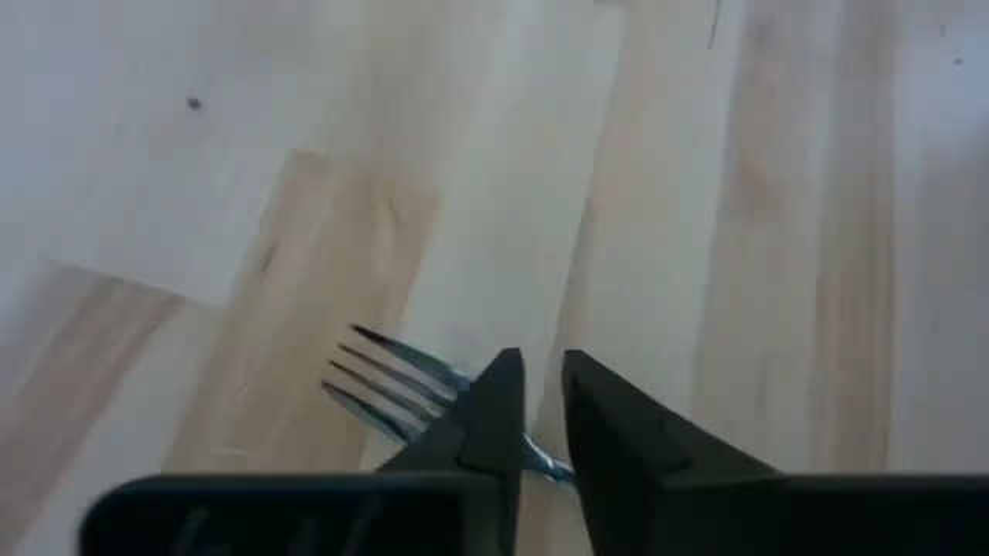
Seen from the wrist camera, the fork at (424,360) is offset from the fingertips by 30 mm left.
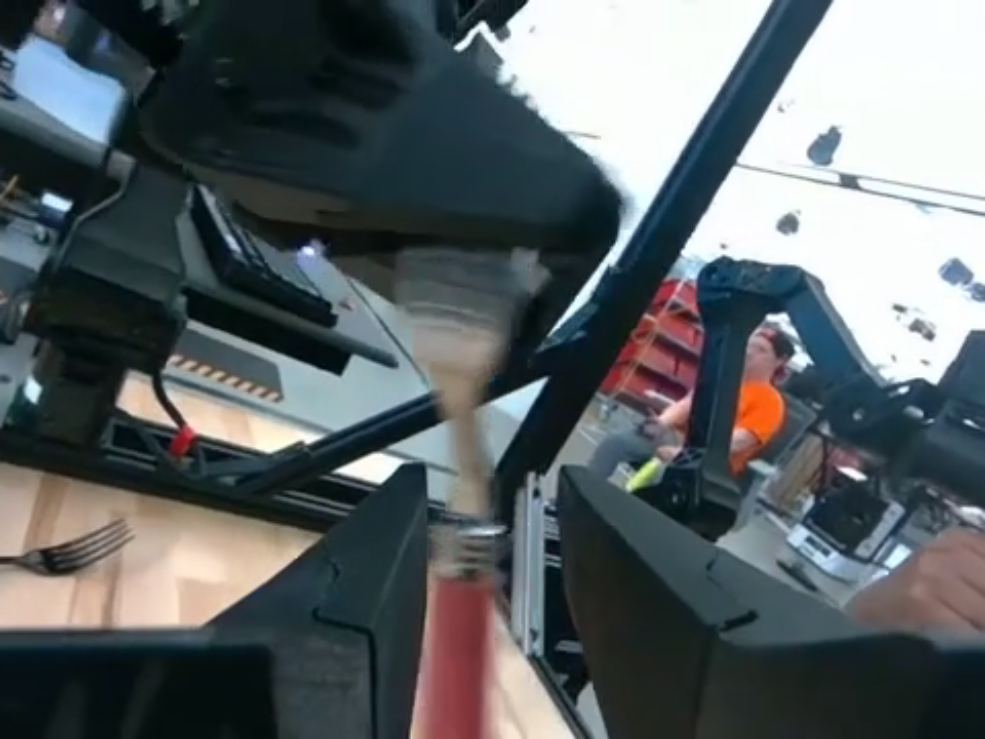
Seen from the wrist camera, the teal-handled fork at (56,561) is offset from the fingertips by 223 mm left.
